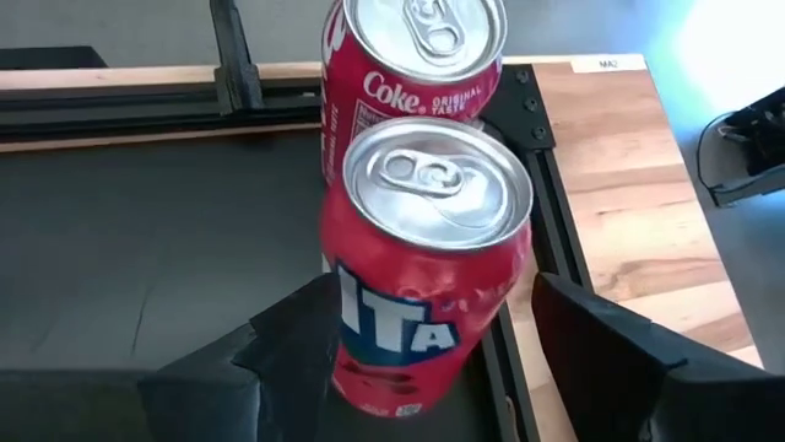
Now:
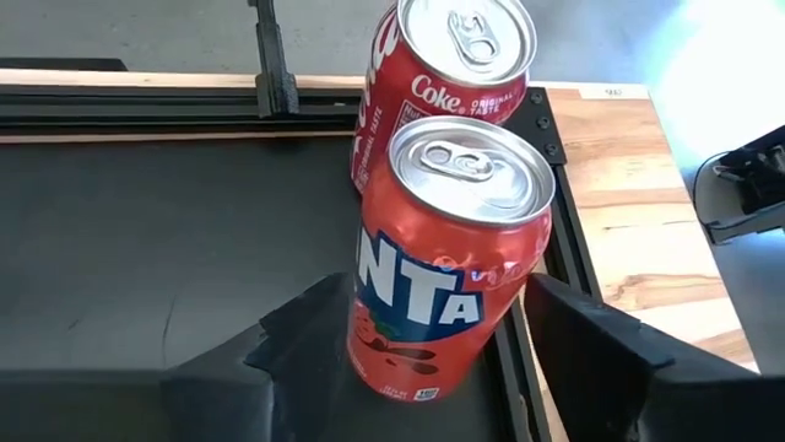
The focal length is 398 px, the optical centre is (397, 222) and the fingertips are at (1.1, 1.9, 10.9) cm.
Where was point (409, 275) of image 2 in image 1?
[372, 306]
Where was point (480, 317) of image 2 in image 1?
[455, 342]
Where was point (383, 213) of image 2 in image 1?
[340, 241]
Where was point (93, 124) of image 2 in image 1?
[44, 131]
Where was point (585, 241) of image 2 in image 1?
[575, 229]
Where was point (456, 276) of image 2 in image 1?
[424, 308]
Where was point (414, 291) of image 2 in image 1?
[380, 321]
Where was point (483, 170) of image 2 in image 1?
[451, 182]
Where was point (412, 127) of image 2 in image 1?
[367, 135]
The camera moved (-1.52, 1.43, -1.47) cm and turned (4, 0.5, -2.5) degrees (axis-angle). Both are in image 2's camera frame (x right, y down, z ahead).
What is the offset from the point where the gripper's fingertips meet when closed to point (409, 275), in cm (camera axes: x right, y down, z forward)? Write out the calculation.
In image 1: (372, 306)
Lens distortion: small
Without the rotation = (372, 306) rotated by (-4, -0.5, 2.5) degrees = (364, 334)
Parallax in y = 334 − 275 = 59 px
Pixels from centre = 334 − 222 = 112 px
Depth = (focal length × move down − pixels from centre × move ahead) / parallax = (398 × 1.43 − 112 × (-1.47)) / 59 = (569.14 − (-164.64)) / 59 = 733.78 / 59 = 12.4 cm
Right of the camera = (x − centre x) × depth / focal length = (409 − 397) × 12.4 / 398 = 0.4 cm
Down from the camera = (y − centre y) × depth / focal length = (275 − 222) × 12.4 / 398 = 1.7 cm
Offset = (right, down, depth) − fingertips = (0.4, 1.7, 12.4) − (1.1, 1.9, 10.9) = (-0.7, -0.2, 1.5) cm
Is that point where the fingertips would close? maybe
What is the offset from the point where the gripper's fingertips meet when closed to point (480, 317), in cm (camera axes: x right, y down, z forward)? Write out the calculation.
In image 1: (455, 342)
Lens distortion: small
Without the rotation = (455, 342) rotated by (-4, -0.5, 2.5) degrees = (447, 375)
Parallax in y = 375 − 317 = 58 px
Pixels from centre = 375 − 222 = 153 px
Depth = (focal length × move down − pixels from centre × move ahead) / parallax = (398 × 1.43 − 153 × (-1.47)) / 58 = (569.14 − (-224.91)) / 58 = 794.05 / 58 = 13.7 cm
Right of the camera = (x − centre x) × depth / focal length = (480 − 397) × 13.7 / 398 = 2.9 cm
Down from the camera = (y − centre y) × depth / focal length = (317 − 222) × 13.7 / 398 = 3.3 cm
Offset = (right, down, depth) − fingertips = (2.9, 3.3, 13.7) − (1.1, 1.9, 10.9) = (1.8, 1.4, 2.8) cm
Is that point where the fingertips would close? no
